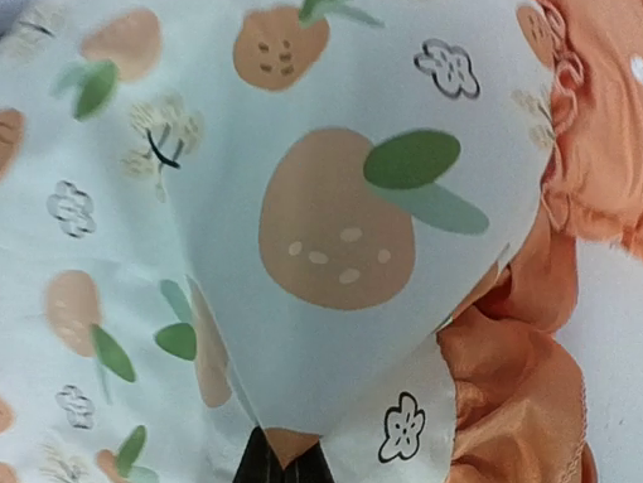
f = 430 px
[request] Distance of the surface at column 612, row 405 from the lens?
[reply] Maybe 8.9 in.
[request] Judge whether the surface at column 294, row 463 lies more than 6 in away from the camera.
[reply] No.
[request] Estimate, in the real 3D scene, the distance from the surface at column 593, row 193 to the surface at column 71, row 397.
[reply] ~10.3 in
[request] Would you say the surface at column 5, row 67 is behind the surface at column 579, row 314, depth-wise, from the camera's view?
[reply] No.
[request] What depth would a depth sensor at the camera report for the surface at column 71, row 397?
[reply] Depth: 5.9 in.
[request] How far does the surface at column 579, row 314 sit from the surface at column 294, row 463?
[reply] Close to 9.1 in.
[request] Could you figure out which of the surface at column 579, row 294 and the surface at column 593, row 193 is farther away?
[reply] The surface at column 579, row 294.
